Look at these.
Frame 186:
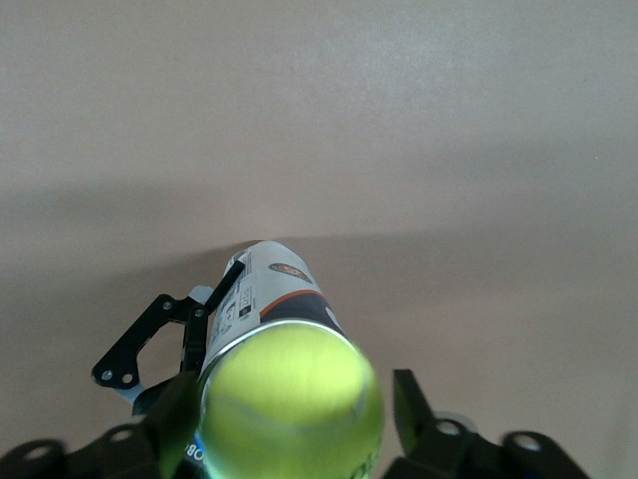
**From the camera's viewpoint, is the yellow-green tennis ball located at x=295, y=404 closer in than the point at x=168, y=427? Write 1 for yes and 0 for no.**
0

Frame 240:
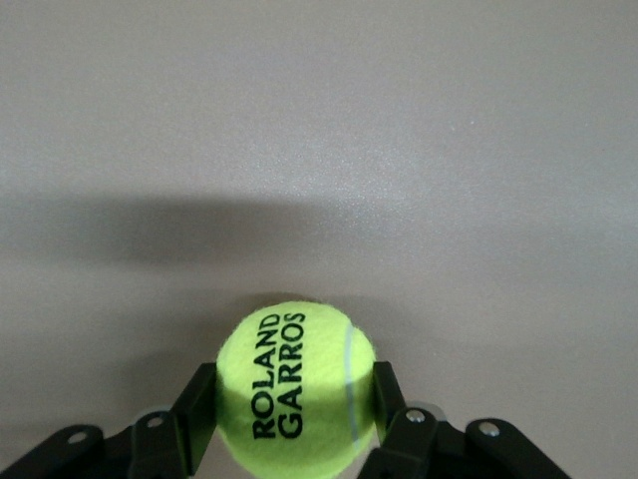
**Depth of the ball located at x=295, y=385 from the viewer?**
12.6 centimetres

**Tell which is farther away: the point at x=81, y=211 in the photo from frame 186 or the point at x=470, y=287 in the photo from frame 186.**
the point at x=470, y=287 in the photo from frame 186

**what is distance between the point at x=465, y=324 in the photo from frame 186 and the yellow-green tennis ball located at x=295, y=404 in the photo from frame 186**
31.7 centimetres

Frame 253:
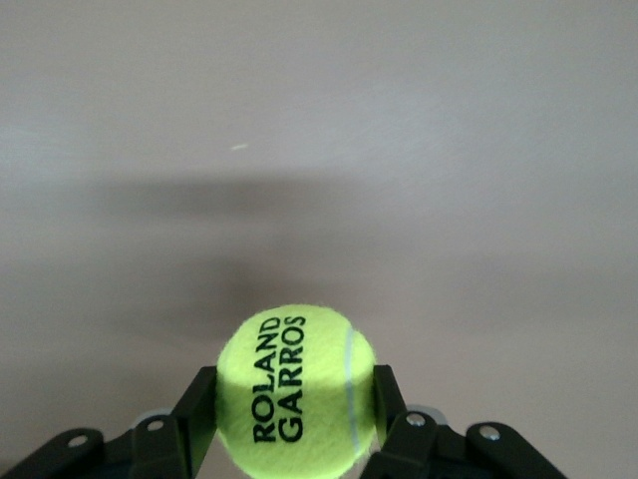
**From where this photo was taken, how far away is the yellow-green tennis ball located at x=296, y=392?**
12.3 centimetres

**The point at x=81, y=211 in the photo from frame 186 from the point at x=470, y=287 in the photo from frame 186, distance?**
37.4 centimetres

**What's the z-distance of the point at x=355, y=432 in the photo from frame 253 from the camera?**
12.8 centimetres

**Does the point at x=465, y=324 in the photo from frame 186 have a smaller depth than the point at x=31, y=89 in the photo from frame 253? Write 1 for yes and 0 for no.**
0

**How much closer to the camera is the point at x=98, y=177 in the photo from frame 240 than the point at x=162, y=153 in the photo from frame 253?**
13.0 centimetres

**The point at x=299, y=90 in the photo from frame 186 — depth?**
32.3 centimetres

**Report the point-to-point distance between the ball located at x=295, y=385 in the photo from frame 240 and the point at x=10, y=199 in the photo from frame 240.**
14.7 centimetres

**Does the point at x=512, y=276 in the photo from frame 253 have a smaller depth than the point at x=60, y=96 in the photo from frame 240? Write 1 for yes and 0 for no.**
0

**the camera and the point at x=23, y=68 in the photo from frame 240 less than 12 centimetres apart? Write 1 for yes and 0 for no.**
0

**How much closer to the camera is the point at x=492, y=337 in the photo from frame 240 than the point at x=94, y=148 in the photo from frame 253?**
10.3 centimetres

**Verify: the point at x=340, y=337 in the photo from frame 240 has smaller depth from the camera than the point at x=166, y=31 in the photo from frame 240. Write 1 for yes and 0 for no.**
1

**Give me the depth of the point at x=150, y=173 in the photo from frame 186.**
31.9 centimetres

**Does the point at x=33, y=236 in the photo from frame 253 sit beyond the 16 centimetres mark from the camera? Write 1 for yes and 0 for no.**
1

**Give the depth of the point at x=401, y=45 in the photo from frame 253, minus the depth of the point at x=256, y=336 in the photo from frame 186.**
13.1 centimetres

